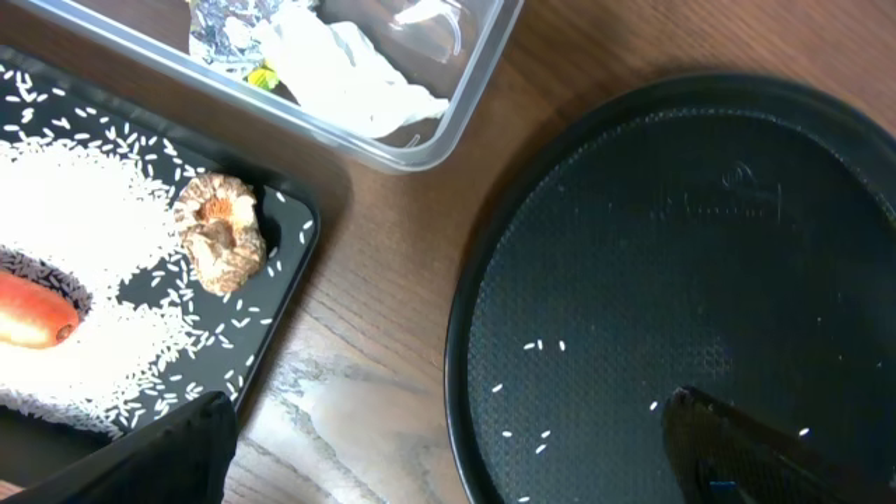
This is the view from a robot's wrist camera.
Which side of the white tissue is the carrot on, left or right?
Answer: left
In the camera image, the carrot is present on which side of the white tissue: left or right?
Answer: left
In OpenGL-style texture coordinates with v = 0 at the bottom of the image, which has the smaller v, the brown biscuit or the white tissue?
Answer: the brown biscuit
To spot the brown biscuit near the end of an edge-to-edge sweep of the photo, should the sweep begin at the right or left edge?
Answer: right
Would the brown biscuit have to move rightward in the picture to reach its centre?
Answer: yes
